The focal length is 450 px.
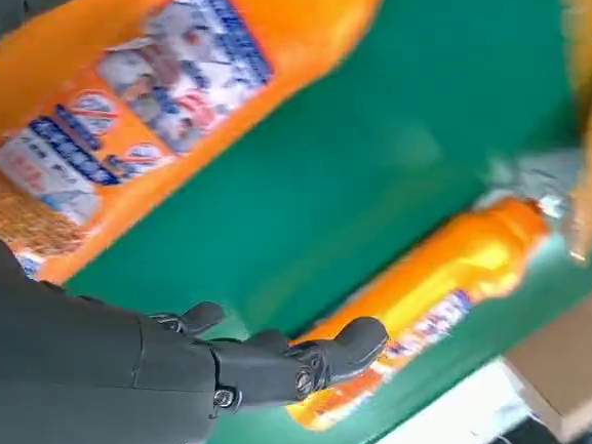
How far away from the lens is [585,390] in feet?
2.151

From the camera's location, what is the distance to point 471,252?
37.0 cm

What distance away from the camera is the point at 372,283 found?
0.402 meters

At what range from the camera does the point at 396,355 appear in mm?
388

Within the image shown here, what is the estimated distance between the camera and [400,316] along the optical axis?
36.8cm

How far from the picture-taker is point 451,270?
0.370 meters

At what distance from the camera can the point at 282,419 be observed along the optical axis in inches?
21.40
